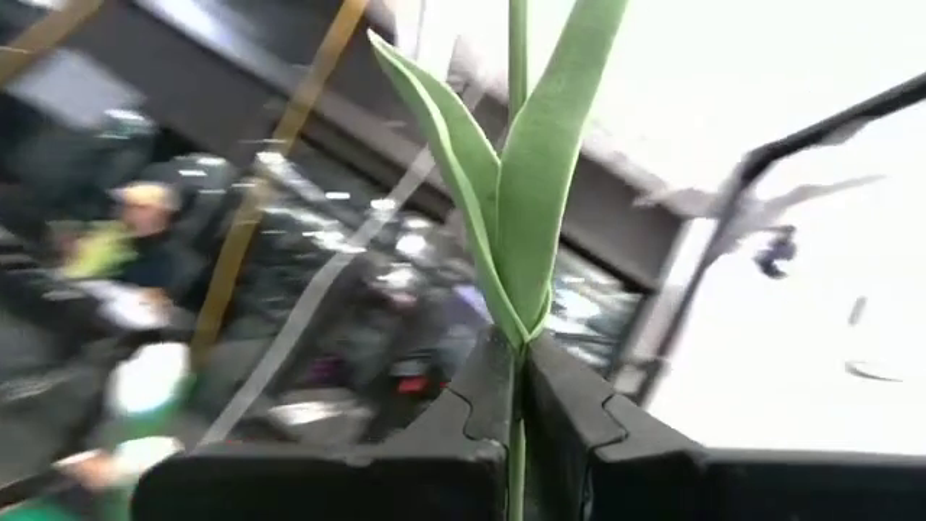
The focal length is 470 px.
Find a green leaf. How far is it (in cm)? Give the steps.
Location: (544, 138)
Edge pixels: (505, 146), (575, 164)
Apparent size = sqrt((575 - 505)^2 + (164 - 146)^2) = 72 px
Physical size: about 1.6 cm
Depth = focal length * physical size / apparent size = 470 * 1.6 / 72 = 10.4 cm
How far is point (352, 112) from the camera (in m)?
3.431
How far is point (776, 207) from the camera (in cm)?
316.4
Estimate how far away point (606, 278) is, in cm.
385.7
